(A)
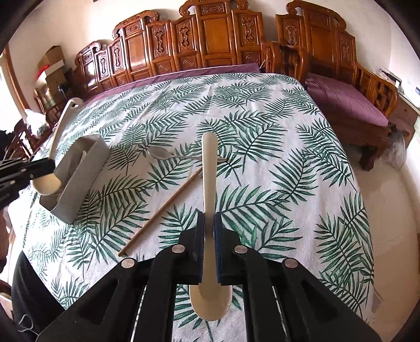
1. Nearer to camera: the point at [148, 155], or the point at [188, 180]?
the point at [188, 180]
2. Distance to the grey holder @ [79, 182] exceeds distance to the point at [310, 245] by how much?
8.0 cm
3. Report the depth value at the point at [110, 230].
20.9 cm
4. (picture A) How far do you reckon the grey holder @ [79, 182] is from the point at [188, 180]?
22.1 cm
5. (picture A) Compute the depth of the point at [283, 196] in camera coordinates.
20.7 cm
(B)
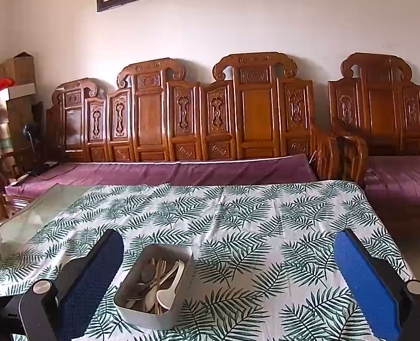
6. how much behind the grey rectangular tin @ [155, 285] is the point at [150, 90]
115.2 cm
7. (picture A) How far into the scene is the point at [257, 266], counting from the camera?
6.6 cm
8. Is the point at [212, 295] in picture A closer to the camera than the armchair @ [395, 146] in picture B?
yes
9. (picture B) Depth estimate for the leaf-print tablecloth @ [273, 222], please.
73.0 cm
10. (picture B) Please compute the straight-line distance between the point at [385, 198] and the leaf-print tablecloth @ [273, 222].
59.1 cm
